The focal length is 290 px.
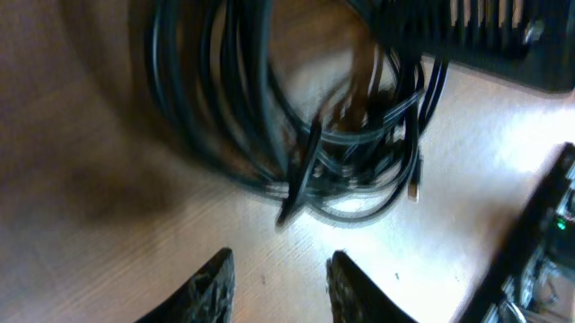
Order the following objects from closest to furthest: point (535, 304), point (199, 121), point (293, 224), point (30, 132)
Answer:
point (30, 132) → point (199, 121) → point (293, 224) → point (535, 304)

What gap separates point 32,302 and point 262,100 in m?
0.095

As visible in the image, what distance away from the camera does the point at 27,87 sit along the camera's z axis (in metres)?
0.075

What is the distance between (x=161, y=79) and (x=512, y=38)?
0.128 meters

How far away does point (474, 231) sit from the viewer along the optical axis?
29.2 cm

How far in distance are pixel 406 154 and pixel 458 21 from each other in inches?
2.99

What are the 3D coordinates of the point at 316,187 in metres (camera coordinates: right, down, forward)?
(0.014, 0.012, 0.140)

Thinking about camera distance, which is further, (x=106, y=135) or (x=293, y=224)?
(x=293, y=224)

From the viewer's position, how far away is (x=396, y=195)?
185 mm

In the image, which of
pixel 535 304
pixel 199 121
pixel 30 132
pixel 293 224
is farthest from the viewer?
pixel 535 304

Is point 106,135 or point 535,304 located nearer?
point 106,135

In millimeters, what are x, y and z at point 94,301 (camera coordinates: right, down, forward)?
(-63, 45, 94)

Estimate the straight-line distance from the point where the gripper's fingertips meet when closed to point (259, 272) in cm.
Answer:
4.3

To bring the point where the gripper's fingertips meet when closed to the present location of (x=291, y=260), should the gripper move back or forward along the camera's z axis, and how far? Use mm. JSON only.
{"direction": "forward", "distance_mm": 49}

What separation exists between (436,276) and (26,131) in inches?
11.41

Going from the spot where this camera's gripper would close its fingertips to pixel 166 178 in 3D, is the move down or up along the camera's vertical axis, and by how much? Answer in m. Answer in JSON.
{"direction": "up", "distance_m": 0.028}

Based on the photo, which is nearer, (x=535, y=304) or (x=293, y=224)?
(x=293, y=224)

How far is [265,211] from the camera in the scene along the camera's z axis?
5.09 inches

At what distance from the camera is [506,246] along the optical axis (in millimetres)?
370

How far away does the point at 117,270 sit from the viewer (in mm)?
97

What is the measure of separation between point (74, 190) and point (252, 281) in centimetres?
8.0

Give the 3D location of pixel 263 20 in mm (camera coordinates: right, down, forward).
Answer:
(-9, -51, 104)

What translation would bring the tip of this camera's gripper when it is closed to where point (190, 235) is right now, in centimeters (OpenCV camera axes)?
(-3.6, -0.6, 1.5)

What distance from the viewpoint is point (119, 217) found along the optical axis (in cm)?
9.4

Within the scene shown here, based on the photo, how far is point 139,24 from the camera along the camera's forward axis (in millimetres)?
87

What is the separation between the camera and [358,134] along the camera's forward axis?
146mm

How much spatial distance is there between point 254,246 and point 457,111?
0.188 m
